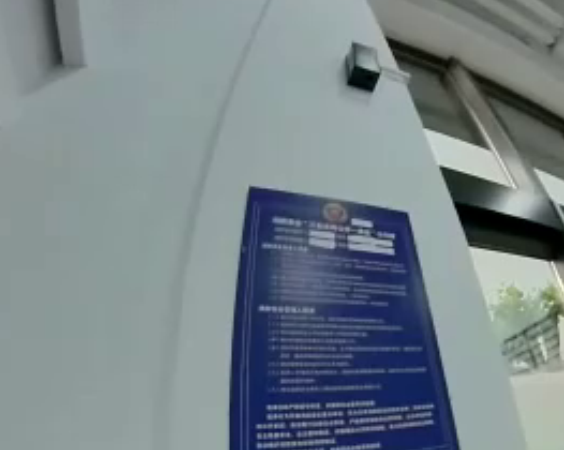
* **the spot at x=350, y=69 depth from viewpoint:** 0.914 m
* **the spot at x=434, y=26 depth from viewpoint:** 2.341 m
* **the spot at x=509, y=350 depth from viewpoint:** 0.828 m
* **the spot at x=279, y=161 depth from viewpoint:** 0.642 m
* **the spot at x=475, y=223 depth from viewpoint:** 1.132 m
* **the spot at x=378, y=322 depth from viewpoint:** 0.436 m
